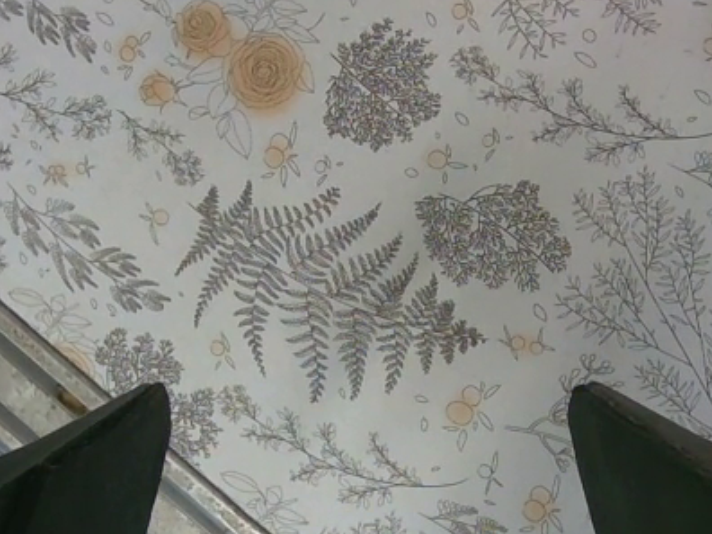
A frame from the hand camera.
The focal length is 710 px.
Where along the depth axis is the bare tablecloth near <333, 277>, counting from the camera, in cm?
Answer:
around 34.8cm
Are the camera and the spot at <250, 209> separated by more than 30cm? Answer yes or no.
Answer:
yes
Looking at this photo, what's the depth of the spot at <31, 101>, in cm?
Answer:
around 38.2cm
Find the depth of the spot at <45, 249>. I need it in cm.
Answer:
around 37.7cm
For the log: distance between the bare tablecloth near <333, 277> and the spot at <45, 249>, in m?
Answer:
around 0.157m
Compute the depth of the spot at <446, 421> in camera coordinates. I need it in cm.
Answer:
around 33.5cm
